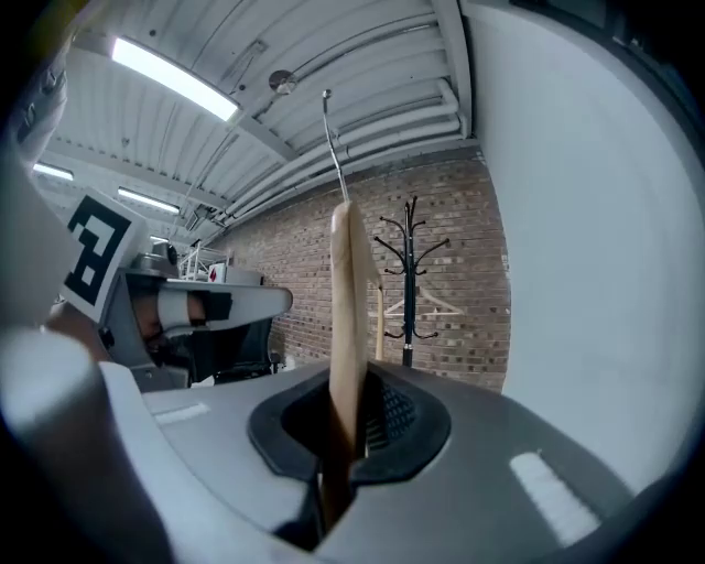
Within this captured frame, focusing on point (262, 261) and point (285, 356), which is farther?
point (262, 261)

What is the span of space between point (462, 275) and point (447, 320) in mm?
318

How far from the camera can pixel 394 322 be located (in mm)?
1222

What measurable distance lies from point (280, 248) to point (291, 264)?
0.351m

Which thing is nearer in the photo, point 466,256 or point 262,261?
point 466,256

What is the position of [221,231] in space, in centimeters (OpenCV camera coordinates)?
(-299.6, -105.5, 309.2)

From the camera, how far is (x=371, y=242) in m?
1.394

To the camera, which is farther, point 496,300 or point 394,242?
point 394,242

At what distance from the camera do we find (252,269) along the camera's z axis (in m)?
2.305

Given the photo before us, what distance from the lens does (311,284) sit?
1670 millimetres

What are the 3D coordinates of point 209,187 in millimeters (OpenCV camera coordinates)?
(-2490, -1559, 2102)

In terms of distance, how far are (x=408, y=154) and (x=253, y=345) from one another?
2.313 metres

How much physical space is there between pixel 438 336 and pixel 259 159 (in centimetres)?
274.0

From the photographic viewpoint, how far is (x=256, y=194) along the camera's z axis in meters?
1.987

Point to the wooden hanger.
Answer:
(347, 299)

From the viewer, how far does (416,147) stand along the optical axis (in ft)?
3.769

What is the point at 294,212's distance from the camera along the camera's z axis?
1976mm

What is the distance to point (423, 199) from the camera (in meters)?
1.219
